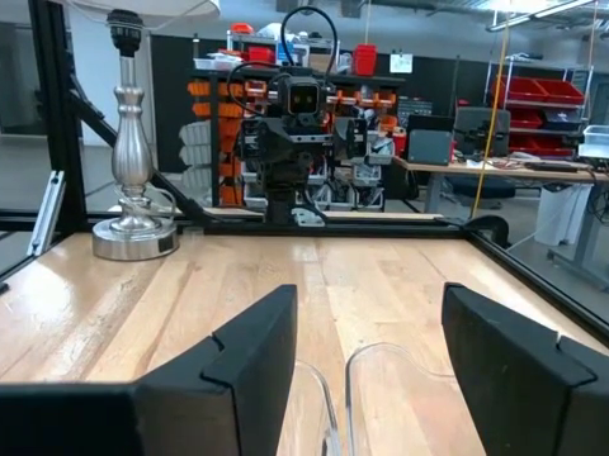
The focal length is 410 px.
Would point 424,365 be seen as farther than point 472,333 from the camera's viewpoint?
Yes

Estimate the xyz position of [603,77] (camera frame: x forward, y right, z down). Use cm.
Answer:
(478.1, 368.3, -185.4)

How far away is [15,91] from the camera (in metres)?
5.029

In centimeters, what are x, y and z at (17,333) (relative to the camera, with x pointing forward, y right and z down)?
(42.6, -28.8, 10.7)

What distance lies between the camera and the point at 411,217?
87.4cm

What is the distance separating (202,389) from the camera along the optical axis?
0.056 metres

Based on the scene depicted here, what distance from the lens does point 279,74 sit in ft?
2.096

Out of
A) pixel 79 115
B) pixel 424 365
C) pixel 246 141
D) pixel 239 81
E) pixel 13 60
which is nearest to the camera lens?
pixel 424 365

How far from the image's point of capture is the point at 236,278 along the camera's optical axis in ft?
1.867

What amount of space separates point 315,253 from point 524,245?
10.149 ft

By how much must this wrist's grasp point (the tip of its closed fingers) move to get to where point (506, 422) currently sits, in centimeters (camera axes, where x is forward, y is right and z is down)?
(-3.7, 1.9, 1.6)

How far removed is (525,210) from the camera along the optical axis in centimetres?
389.5

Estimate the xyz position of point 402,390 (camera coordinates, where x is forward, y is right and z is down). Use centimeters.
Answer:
(35.9, 8.8, 14.5)

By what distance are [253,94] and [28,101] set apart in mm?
4289

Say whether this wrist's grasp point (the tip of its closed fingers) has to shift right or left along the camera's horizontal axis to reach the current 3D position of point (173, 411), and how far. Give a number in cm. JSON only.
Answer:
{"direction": "left", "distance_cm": 3.0}

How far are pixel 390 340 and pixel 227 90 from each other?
217.5 cm

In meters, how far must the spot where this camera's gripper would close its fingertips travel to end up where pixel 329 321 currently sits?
0.370

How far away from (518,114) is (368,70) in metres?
2.978

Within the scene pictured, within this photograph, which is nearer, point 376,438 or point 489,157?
point 376,438

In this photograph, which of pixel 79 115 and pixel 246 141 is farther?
pixel 79 115

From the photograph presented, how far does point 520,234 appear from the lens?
336.4 centimetres

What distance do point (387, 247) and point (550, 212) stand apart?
3.111m

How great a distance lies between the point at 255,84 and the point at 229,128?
451 mm

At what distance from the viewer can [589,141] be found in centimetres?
234.4

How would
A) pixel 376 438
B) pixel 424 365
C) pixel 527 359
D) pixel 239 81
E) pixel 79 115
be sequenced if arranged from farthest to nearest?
pixel 239 81, pixel 79 115, pixel 424 365, pixel 376 438, pixel 527 359

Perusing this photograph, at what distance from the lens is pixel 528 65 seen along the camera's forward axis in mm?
4703

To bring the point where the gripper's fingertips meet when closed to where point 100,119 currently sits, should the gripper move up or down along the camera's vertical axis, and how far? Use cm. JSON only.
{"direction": "up", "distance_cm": 19.3}
